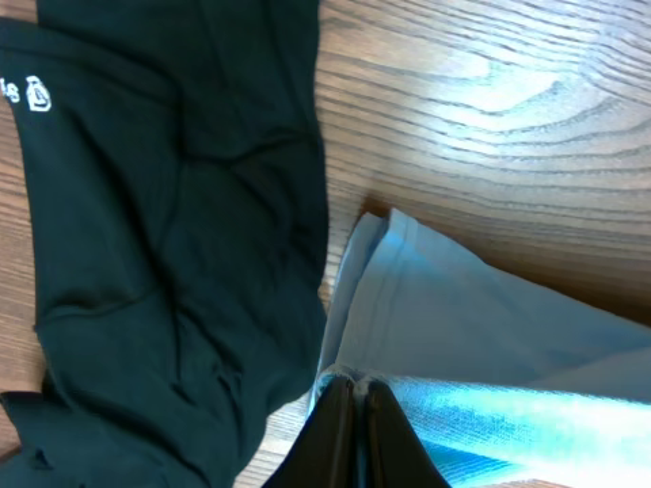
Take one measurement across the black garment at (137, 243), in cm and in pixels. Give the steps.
Real size ≈ 17.4 cm
Edge pixels: (35, 241), (325, 247)
Size in pixels = √((325 - 35)² + (247 - 241)²) = 290 px
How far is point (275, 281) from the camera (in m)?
0.26
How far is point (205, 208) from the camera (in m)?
0.25
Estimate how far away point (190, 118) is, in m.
0.24
